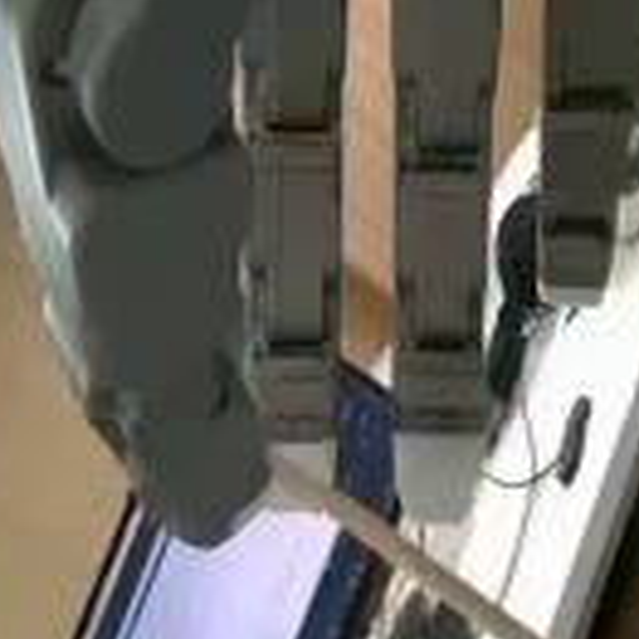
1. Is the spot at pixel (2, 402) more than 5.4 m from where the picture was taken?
no
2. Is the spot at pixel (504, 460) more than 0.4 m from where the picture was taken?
yes
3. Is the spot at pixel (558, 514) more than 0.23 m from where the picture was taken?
yes
